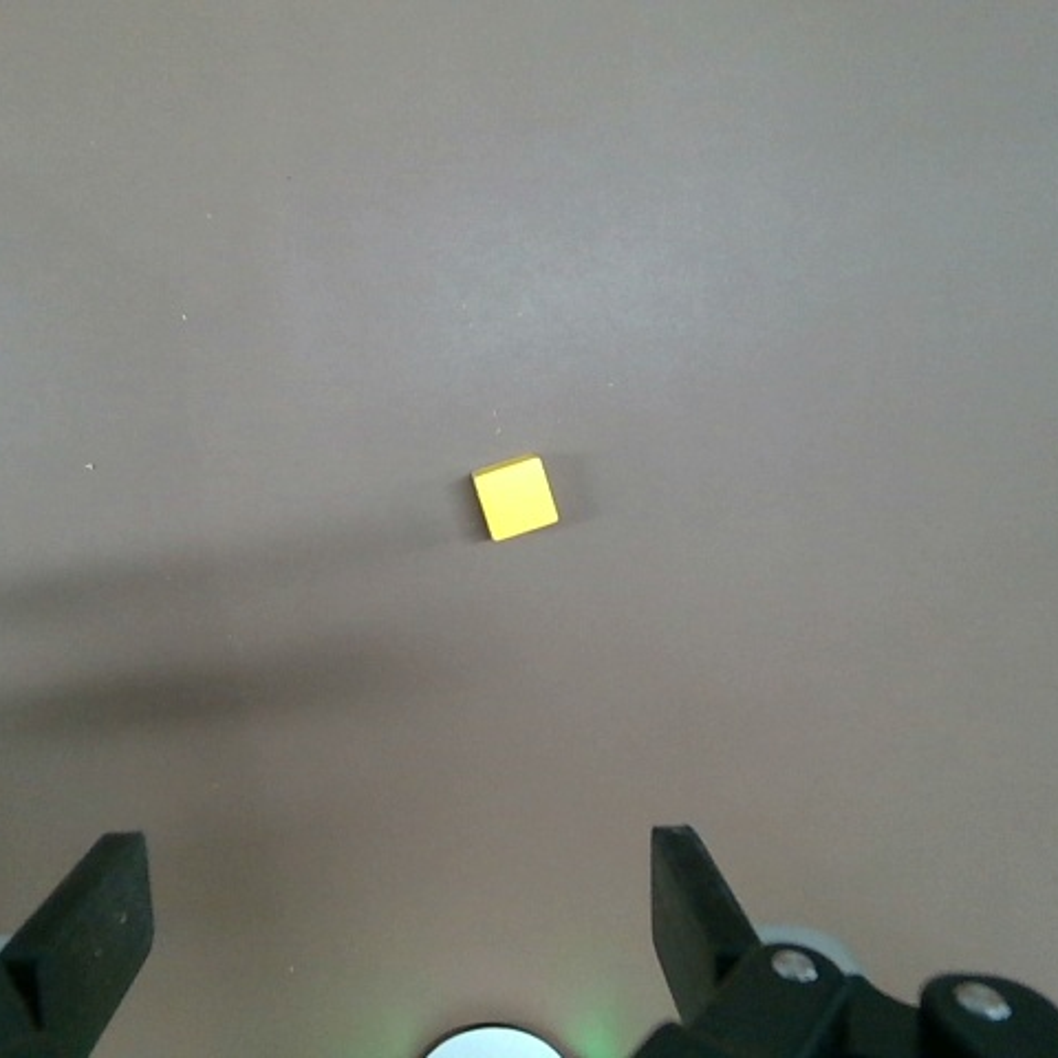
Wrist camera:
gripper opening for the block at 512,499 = 5.1 centimetres
